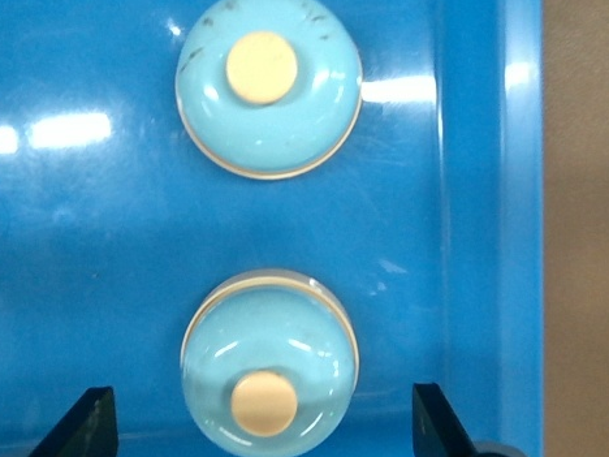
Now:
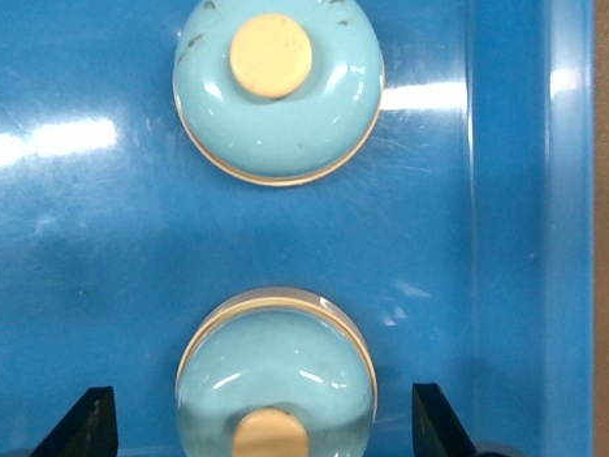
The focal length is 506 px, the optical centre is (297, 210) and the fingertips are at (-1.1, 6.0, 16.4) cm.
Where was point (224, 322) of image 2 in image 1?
[223, 299]
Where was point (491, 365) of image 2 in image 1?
[458, 336]
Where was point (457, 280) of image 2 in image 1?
[430, 259]
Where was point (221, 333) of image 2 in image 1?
[220, 309]
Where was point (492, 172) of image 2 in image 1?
[457, 166]
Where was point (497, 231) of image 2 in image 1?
[462, 218]
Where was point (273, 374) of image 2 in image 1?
[266, 342]
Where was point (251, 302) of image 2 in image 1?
[247, 282]
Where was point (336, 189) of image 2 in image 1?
[322, 181]
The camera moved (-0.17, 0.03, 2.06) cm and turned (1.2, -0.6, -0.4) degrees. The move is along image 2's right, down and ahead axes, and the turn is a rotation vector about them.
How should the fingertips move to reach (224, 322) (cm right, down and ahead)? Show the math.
In image 1: (223, 299)
Lens distortion: small
Without the rotation = (223, 299) rotated by (-1.2, 0.6, 0.4) degrees = (227, 309)
Shift in y = 309 - 322 = -13 px
Pixels from centre = 309 - 210 = 99 px
Depth = (focal length * move down - pixels from centre * move ahead) / shift = (506 * 0.03 - 99 * 2.06) / (-13) = (15.18 - 203.94) / (-13) = -188.76 / (-13) = 14.5 cm
Right of the camera = (x - centre x) * depth / focal length = (224 - 297) * 14.5 / 506 = -2.1 cm
Down from the camera = (y - centre y) * depth / focal length = (322 - 210) * 14.5 / 506 = 3.2 cm
From the fingertips = (right, down, depth) - fingertips = (-2.1, 3.2, 14.5) - (-1.1, 6.0, 16.4) = (-1.0, -2.8, -1.9) cm
Would the fingertips close on that exact spot? no
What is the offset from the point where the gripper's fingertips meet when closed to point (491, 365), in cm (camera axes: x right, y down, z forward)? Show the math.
In image 1: (458, 336)
Lens distortion: small
Without the rotation = (458, 336) rotated by (-1.2, 0.6, 0.4) degrees = (464, 349)
Shift in x = 464 - 491 = -27 px
Pixels from centre = 464 - 297 = 167 px
Depth = (focal length * move right - pixels from centre * move ahead) / shift = (506 * (-0.17) - 167 * 2.06) / (-27) = (-86.02 - 344.02) / (-27) = -430.04 / (-27) = 15.9 cm
Right of the camera = (x - centre x) * depth / focal length = (491 - 297) * 15.9 / 506 = 6.1 cm
Down from the camera = (y - centre y) * depth / focal length = (365 - 210) * 15.9 / 506 = 4.9 cm
From the fingertips = (right, down, depth) - fingertips = (6.1, 4.9, 15.9) - (-1.1, 6.0, 16.4) = (7.2, -1.1, -0.5) cm
Would the fingertips close on that exact spot? no
